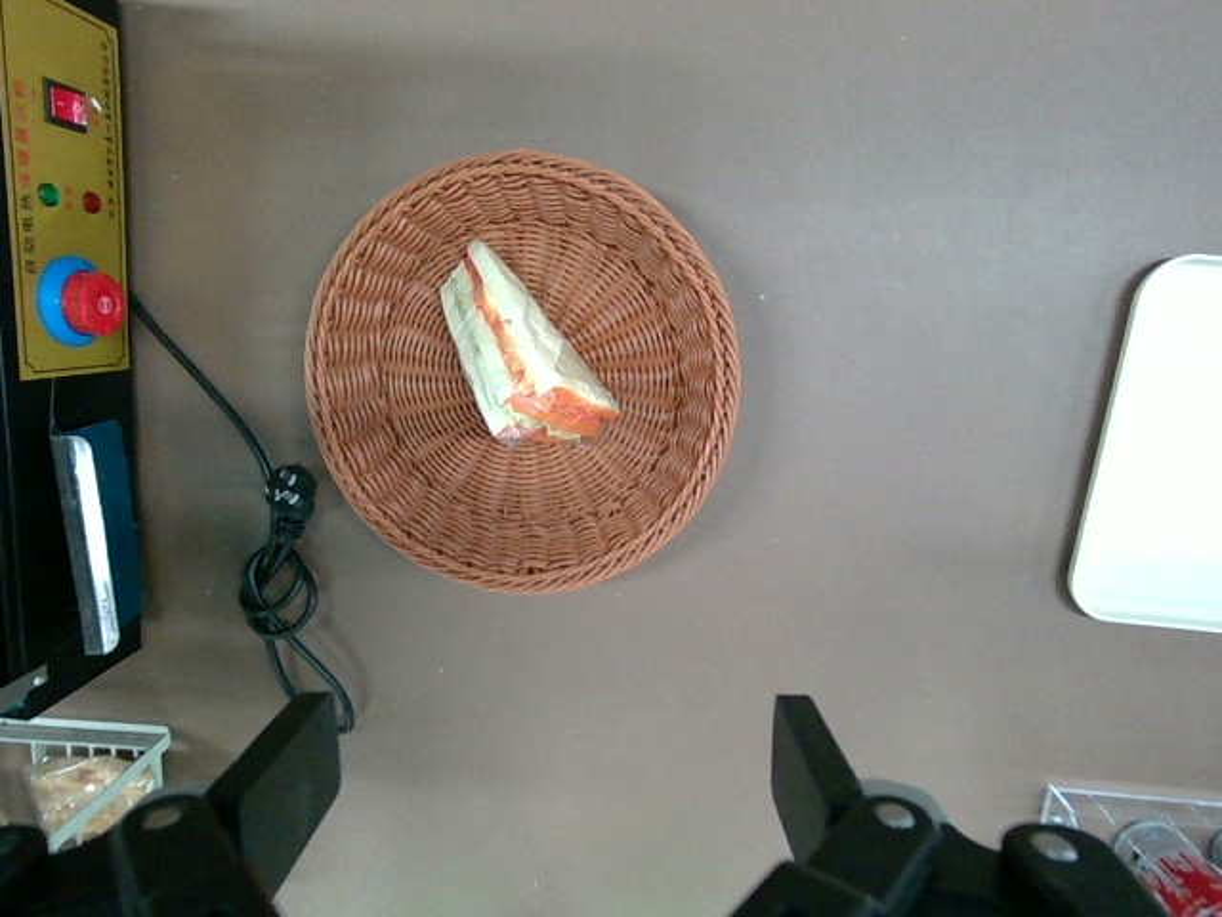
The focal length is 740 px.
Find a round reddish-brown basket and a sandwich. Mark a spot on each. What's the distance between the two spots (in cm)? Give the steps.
Round reddish-brown basket: pixel (382, 480), depth ≈ 53.8 cm
Sandwich: pixel (518, 352), depth ≈ 43.6 cm
Offset in the image plane ≈ 13.6 cm
Depth offset = 53.8 - 43.6 = 10.2 cm
Distance = √(offset in the image plane² + depth offset²) = √(13.6² + 10.2²) = 17.0 cm
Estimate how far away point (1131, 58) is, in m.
0.49
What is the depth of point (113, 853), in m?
0.10
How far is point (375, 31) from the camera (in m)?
0.51
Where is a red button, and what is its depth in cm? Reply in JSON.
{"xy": [92, 203], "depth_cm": 49.7}
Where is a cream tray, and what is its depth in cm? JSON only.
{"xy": [1165, 461], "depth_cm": 53.0}
